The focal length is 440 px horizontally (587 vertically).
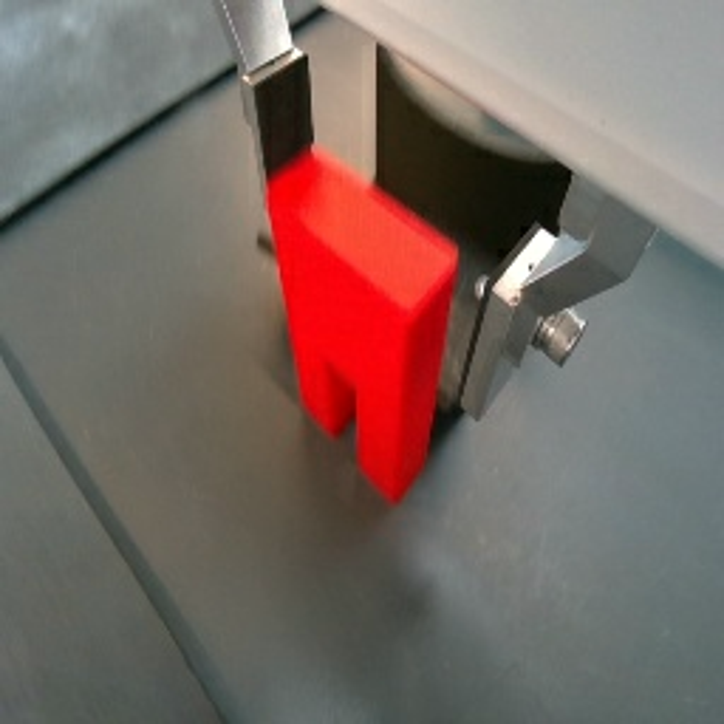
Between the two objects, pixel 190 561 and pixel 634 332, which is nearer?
pixel 190 561

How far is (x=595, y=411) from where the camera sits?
0.716ft

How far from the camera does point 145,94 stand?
1.098ft

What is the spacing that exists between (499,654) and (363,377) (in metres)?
0.099

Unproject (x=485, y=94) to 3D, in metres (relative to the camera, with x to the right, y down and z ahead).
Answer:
(0.024, -0.036, 0.079)

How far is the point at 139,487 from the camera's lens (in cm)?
20.9

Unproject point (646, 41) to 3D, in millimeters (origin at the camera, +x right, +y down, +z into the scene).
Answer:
(39, -32, 58)

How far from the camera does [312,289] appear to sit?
0.510 ft

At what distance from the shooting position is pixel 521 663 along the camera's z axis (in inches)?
6.72

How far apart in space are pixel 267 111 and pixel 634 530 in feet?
0.644

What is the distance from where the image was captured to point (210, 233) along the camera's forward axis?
28.6 cm

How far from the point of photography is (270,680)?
0.171 m

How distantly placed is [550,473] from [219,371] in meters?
0.171

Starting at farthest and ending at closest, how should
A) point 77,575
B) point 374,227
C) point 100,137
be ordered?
point 100,137 > point 77,575 > point 374,227

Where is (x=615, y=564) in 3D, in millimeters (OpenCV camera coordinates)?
(111, 65, 186)

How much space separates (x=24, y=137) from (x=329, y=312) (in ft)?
0.914

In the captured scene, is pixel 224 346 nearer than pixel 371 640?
No

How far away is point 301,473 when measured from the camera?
20.9 cm

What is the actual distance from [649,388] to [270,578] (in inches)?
7.82

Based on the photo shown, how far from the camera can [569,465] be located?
0.206 meters

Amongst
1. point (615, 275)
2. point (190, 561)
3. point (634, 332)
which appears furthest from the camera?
point (634, 332)

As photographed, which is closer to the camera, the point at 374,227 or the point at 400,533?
the point at 374,227

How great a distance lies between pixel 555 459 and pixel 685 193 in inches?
6.41
